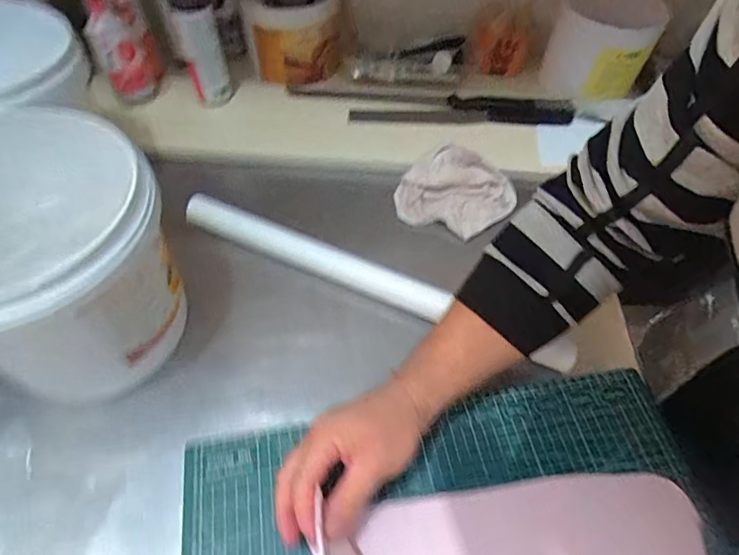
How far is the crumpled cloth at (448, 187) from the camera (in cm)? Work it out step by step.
Edges: (413, 164), (493, 225)
Real size ~ 13.0 cm
Size in the image = sqrt((493 - 413)**2 + (225 - 164)**2) = 101 px
Focal length ~ 480 px
Depth = focal length * real size / size in the image = 480 * 13.0 / 101 = 61.8 cm
